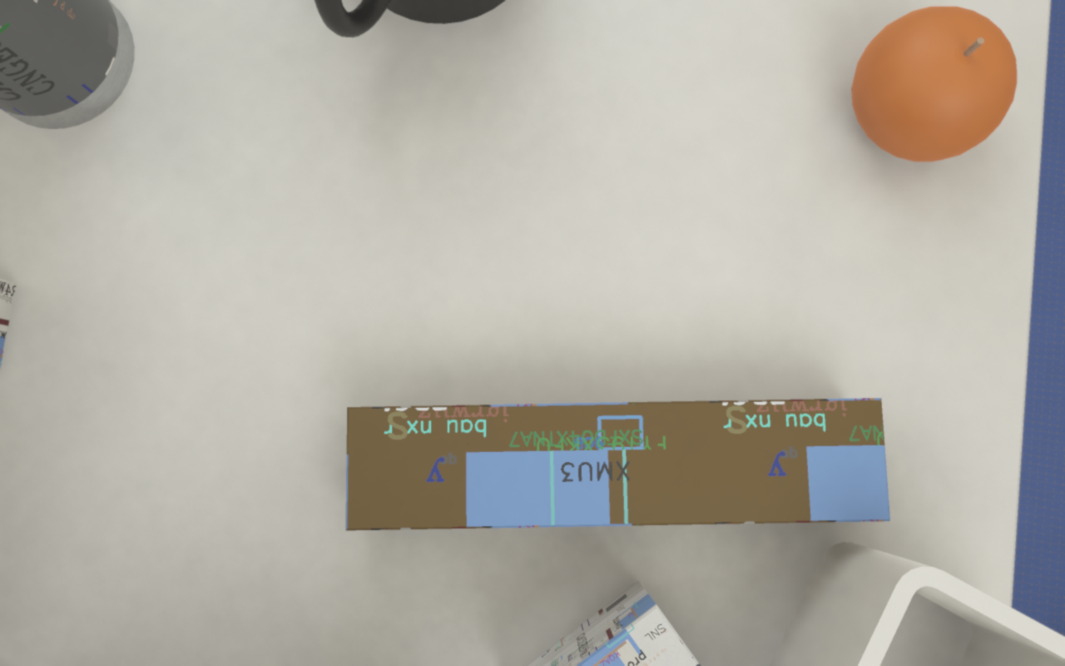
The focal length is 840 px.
- point (397, 12) distance from point (14, 98) (mm): 162
- point (564, 656) distance from the box located at (616, 464) (mm): 74
- point (849, 80) distance from point (918, 657) (mm): 247
- point (1039, 207) distance from point (478, 479) (mm): 1332
- distance camera to the box located at (616, 464) (mm): 316
- how much farther point (1039, 207) is than point (478, 479) (mm): 1014
- point (849, 80) vs point (564, 656) nearer: point (564, 656)
- camera-to-point (918, 657) distance (mm): 339
